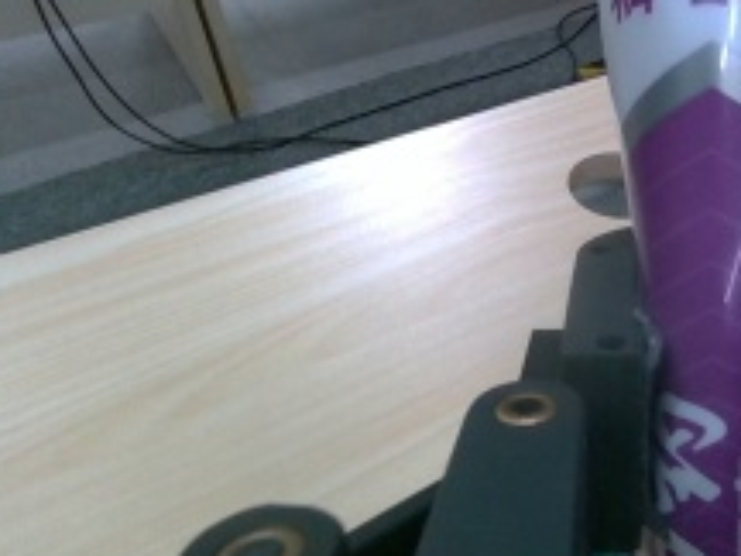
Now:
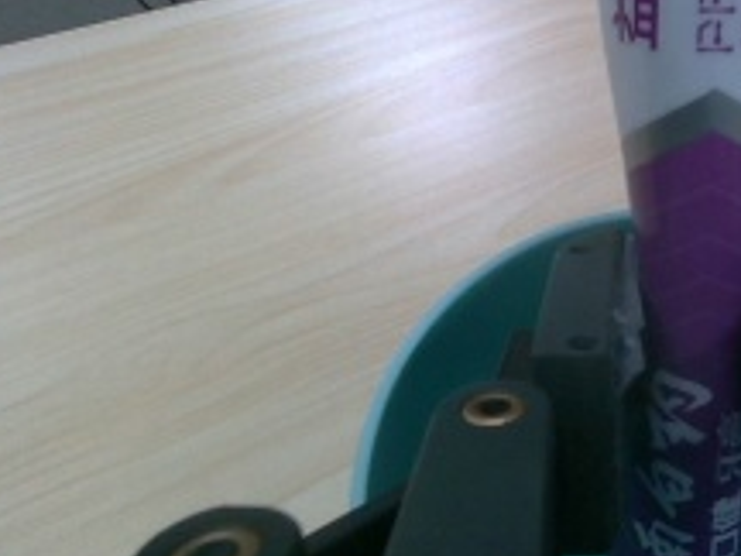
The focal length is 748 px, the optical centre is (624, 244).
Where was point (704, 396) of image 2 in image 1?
moved
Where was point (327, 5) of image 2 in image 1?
[298, 207]
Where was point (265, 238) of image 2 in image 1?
[235, 471]
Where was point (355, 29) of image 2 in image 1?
[324, 233]
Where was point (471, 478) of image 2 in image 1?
on the gripper
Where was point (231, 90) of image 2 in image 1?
[203, 305]
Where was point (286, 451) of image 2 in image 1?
out of view
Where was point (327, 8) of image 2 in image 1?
[298, 211]
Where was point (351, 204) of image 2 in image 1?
[319, 429]
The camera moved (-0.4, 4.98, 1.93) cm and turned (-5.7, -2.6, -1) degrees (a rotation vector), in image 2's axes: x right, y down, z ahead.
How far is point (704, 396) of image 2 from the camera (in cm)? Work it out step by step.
Same point in image 1: it moved, so can't triangulate
Depth by eye ≈ 9.0 cm
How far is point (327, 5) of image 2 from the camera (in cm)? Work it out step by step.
Same point in image 1: (298, 207)
Lens distortion: small
Corrected for the turn = (298, 207) rotated by (5.7, 2.6, 1) degrees = (336, 128)
Parallax in y = 128 − 5 = 123 px
Pixels from centre = 128 − 244 = -116 px
Depth = (focal length × move down − pixels from centre × move ahead) / parallax = (748 × 4.98 − (-116) × 1.93) / 123 = (3725.04 − (-223.88)) / 123 = 3948.92 / 123 = 32.1 cm
